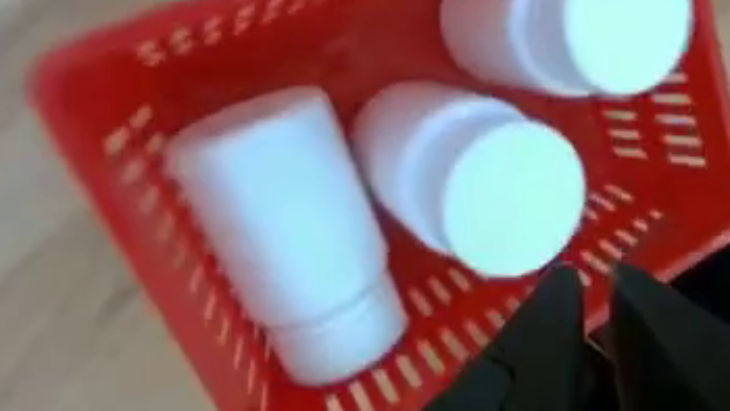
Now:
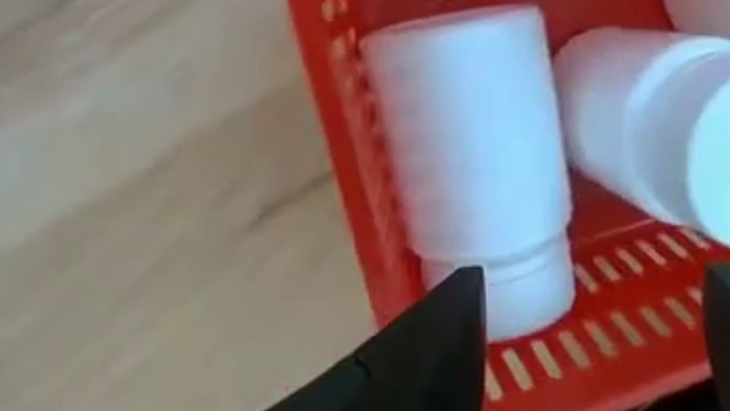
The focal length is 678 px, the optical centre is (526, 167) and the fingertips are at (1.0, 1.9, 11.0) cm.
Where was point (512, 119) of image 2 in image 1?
[309, 197]
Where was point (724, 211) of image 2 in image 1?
[483, 251]
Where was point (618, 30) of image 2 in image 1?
[403, 90]
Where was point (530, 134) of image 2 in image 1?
[328, 203]
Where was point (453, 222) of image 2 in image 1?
[276, 291]
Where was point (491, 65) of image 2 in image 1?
[281, 154]
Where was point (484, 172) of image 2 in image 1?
[292, 245]
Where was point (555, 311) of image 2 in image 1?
[389, 341]
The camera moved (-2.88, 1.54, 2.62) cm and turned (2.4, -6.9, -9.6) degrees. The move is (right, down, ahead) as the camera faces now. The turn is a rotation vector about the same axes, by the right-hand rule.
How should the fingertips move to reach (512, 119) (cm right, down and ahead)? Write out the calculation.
Same point in image 1: (309, 197)
Lens distortion: small
With the camera's turn undone = (309, 197) rotated by (-2.4, 6.9, 9.6) degrees = (391, 195)
Shift in x = 391 - 512 = -121 px
Pixels from centre = 391 - 526 = -135 px
Depth = (focal length * move right - pixels from centre * move ahead) / shift = (678 * (-2.88) - (-135) * 2.62) / (-121) = (-1952.64 - (-353.7)) / (-121) = -1598.94 / (-121) = 13.2 cm
Right of the camera = (x - centre x) * depth / focal length = (512 - 526) * 13.2 / 678 = -0.3 cm
Down from the camera = (y - centre y) * depth / focal length = (119 - 167) * 13.2 / 678 = -0.9 cm
Offset = (right, down, depth) - fingertips = (-0.3, -0.9, 13.2) - (1.0, 1.9, 11.0) = (-1.3, -2.8, 2.2) cm
Between the fingers? no
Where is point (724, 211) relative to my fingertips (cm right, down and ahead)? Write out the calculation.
Same point in image 1: (483, 251)
Lens distortion: small
With the camera's turn undone = (483, 251) rotated by (-2.4, 6.9, 9.6) degrees = (549, 278)
Shift in x = 549 - 724 = -175 px
Pixels from centre = 549 - 526 = 23 px
Depth = (focal length * move right - pixels from centre * move ahead) / shift = (678 * (-2.88) - 23 * 2.62) / (-175) = (-1952.64 - 60.26) / (-175) = -2012.9 / (-175) = 11.5 cm
Right of the camera = (x - centre x) * depth / focal length = (724 - 526) * 11.5 / 678 = 3.4 cm
Down from the camera = (y - centre y) * depth / focal length = (211 - 167) * 11.5 / 678 = 0.7 cm
Offset = (right, down, depth) - fingertips = (3.4, 0.7, 11.5) - (1.0, 1.9, 11.0) = (2.4, -1.2, 0.5) cm
Between the fingers? maybe
